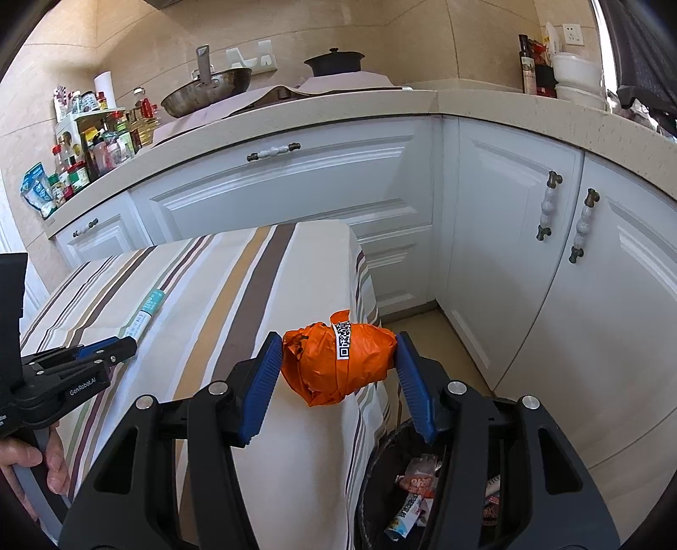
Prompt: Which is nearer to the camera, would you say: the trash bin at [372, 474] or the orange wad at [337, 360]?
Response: the orange wad

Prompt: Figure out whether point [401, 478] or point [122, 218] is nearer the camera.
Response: point [401, 478]

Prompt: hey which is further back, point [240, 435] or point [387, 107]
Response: point [387, 107]

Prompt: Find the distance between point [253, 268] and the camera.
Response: 28.6cm

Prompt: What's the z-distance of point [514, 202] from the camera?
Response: 40.3cm

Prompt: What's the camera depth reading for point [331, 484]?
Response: 10.5cm

